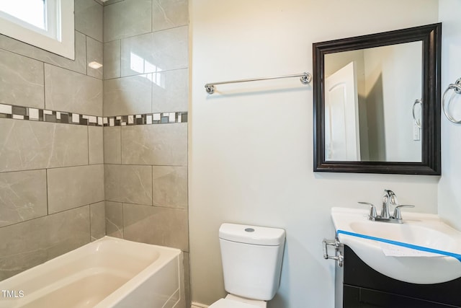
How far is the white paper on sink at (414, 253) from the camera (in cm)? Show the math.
Endpoints: (380, 243), (445, 256)
Actual span ≈ 25.8 cm
Span in the image = √((445 − 380)² + (256 − 243)²) = 66 px
Focal length ≈ 210 px
Distance = focal length × actual span ÷ span in the image = 210 × 25.8 ÷ 66 = 82.1 cm
